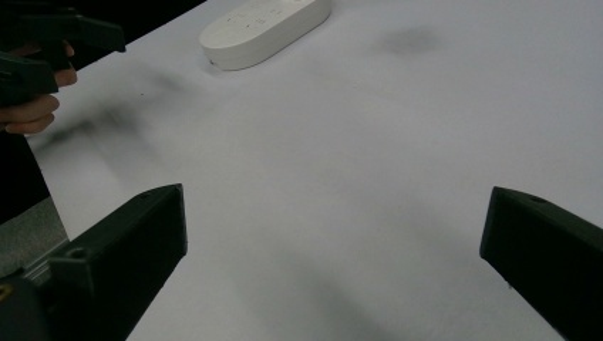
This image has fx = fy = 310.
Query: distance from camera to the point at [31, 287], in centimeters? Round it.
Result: 5
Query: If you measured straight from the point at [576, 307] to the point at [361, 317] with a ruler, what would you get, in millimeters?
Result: 106
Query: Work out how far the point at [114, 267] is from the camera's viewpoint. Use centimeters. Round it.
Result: 6
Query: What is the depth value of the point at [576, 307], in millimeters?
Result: 66
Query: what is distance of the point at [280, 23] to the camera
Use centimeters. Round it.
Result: 35
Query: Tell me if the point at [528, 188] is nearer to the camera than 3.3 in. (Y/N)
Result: N
